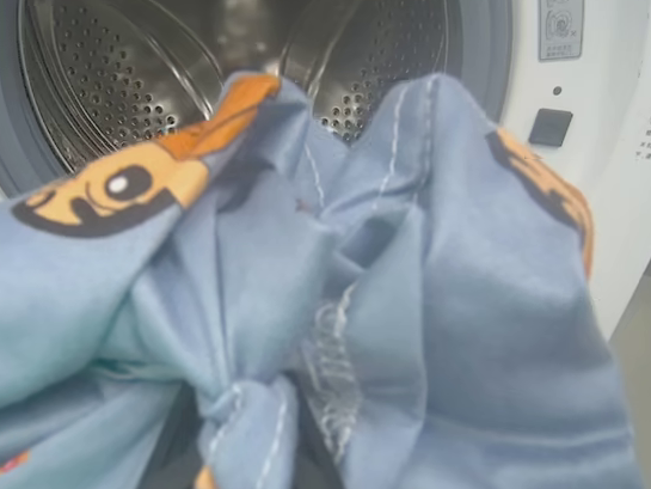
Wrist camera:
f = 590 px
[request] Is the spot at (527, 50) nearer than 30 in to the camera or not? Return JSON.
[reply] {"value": true}
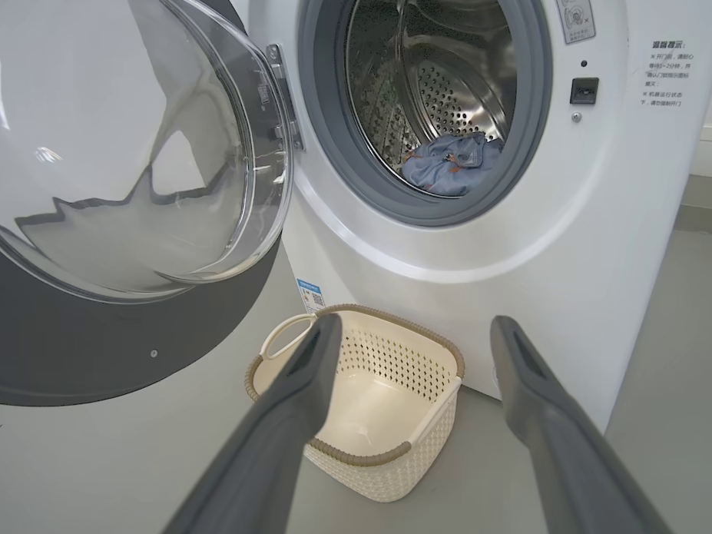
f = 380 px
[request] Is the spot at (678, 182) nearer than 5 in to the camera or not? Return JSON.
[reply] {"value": false}
